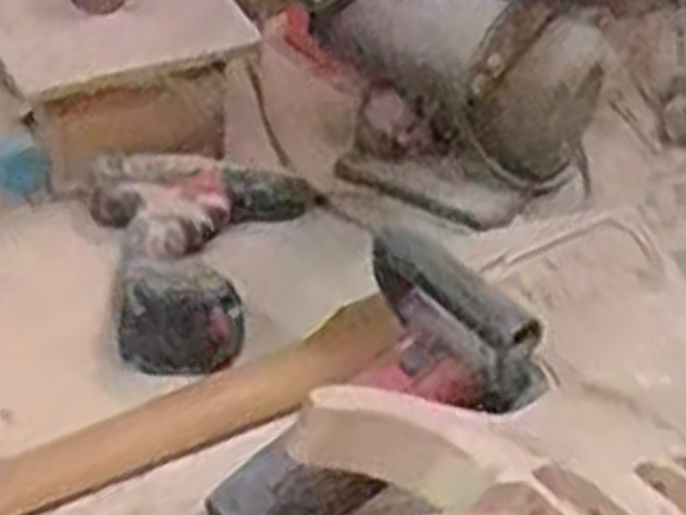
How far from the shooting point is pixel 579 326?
1.083 metres

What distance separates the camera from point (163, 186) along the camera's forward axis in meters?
1.095

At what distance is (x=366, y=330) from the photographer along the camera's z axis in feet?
3.334

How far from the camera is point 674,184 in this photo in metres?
1.195

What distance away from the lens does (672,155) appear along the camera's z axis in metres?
1.231

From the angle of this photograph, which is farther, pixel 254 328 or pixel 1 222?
pixel 1 222

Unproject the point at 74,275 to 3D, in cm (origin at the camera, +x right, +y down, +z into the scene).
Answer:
(-20.4, 1.3, 105.5)

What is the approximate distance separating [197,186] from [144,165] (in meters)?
0.047

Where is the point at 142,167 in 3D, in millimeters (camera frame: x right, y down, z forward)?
(-159, -71, 1104)

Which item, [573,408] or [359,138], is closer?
[573,408]

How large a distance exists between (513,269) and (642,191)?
0.479 ft

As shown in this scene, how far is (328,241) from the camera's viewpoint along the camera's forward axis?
1099 millimetres

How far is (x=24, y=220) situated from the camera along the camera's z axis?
44.07 inches

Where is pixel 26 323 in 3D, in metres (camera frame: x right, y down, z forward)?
(-0.236, 0.049, 1.027)

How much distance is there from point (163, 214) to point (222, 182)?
0.065 metres

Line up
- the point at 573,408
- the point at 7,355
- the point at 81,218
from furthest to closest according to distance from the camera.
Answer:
1. the point at 81,218
2. the point at 7,355
3. the point at 573,408

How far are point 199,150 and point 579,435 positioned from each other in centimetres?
46.4

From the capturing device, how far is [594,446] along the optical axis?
31.91 inches

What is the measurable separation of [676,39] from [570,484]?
641mm

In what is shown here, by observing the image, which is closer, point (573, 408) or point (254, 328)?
point (573, 408)

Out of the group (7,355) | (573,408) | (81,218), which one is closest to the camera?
(573,408)

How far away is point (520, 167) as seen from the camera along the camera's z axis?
3.845ft

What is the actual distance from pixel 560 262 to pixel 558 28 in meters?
0.181
